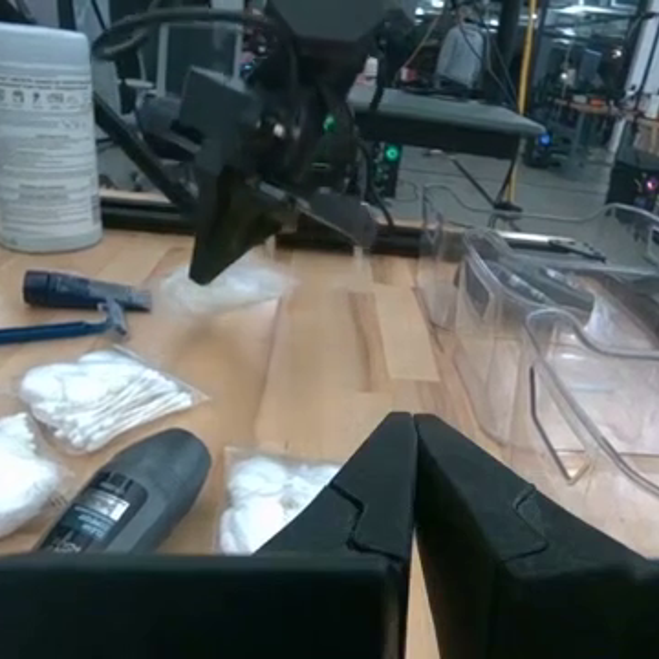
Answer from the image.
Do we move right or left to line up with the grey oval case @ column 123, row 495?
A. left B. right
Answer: A
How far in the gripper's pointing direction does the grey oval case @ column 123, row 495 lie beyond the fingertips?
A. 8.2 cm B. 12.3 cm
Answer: B
